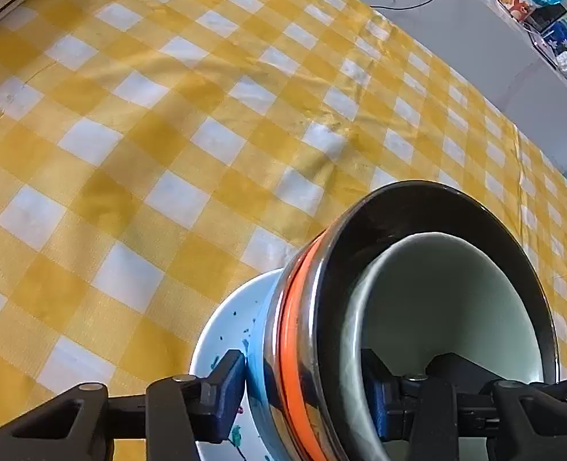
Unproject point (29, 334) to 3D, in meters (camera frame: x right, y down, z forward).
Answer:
(-0.114, 0.044, 0.163)

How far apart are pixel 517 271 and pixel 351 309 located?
0.088 m

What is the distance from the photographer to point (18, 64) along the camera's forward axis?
217 millimetres

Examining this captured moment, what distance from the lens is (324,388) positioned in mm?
105

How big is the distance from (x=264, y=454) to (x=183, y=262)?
0.336 ft

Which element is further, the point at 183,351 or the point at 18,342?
the point at 183,351

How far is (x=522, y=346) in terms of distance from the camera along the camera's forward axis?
0.469ft

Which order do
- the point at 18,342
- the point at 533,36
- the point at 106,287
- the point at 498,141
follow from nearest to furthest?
the point at 18,342
the point at 106,287
the point at 498,141
the point at 533,36

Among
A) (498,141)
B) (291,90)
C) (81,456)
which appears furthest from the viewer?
(498,141)

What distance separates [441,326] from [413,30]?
4.728 feet

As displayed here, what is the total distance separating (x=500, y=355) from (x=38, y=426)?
15.6 cm

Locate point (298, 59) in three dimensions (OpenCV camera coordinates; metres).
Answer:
(0.011, -0.142, 0.338)

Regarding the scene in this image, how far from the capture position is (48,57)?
22.9cm

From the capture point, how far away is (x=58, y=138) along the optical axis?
8.31 inches

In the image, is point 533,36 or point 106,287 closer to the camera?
point 106,287

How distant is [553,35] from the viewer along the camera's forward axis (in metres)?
1.313

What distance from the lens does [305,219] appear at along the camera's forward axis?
0.265 meters

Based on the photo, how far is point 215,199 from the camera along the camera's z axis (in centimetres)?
24.1

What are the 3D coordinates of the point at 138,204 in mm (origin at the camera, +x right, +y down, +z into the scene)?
(-76, -15, 217)

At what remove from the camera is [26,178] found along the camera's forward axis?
0.193 m

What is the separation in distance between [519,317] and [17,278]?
216 millimetres

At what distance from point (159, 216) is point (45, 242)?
62 millimetres

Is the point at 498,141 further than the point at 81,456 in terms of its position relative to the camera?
Yes
